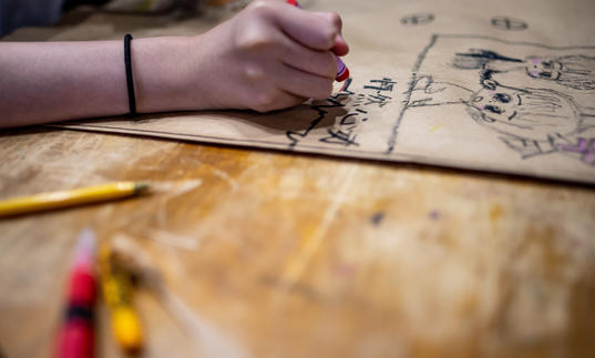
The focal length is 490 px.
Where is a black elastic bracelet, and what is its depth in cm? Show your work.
Location: (130, 77)
Opposite edges: (126, 33), (132, 118)
Size in the image = √((132 − 126)² + (118 − 33)²) = 85 px
True size ≈ 5.2 cm
Depth = focal length × true size ÷ size in the image = 490 × 5.2 ÷ 85 = 30.0 cm
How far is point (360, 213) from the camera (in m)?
0.235
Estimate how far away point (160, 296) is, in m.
0.207
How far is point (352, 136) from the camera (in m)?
0.277
